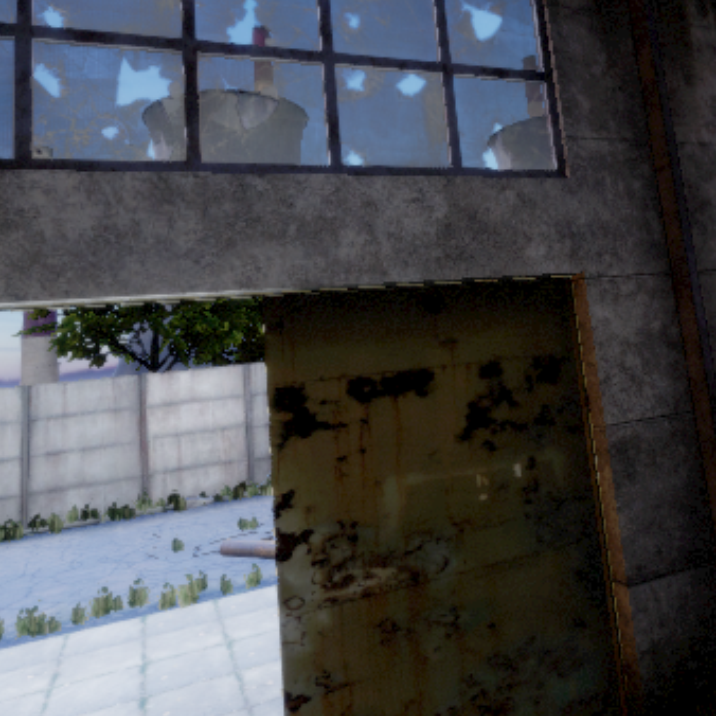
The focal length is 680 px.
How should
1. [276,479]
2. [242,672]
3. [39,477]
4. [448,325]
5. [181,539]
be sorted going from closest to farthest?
[276,479]
[448,325]
[242,672]
[181,539]
[39,477]

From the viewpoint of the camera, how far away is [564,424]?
614 cm

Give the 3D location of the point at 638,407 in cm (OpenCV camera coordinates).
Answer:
(259, 44, 612)

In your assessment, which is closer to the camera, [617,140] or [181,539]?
[617,140]

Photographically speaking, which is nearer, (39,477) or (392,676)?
(392,676)

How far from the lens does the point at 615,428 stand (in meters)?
6.04

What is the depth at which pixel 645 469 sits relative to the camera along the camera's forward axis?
610cm

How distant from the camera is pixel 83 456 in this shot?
2085 centimetres

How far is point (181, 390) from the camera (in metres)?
21.6

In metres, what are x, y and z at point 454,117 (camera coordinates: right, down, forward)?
(0.87, -2.17, 5.77)

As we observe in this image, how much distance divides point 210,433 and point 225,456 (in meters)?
0.82

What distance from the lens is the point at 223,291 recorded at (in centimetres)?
515

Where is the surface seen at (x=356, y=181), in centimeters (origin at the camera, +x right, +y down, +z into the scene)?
(0, -147, 544)

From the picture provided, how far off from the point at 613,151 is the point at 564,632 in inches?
171

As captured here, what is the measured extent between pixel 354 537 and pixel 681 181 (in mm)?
4384

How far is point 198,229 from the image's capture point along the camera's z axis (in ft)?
16.7

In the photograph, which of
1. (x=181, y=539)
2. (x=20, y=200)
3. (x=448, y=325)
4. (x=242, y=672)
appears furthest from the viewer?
(x=181, y=539)

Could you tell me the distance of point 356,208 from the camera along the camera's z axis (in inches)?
214

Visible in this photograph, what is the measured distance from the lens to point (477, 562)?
5867 millimetres

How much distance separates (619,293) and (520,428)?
5.19ft

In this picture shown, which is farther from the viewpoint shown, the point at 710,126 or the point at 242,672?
the point at 242,672

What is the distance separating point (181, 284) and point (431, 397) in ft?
7.17

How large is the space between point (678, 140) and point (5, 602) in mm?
13254
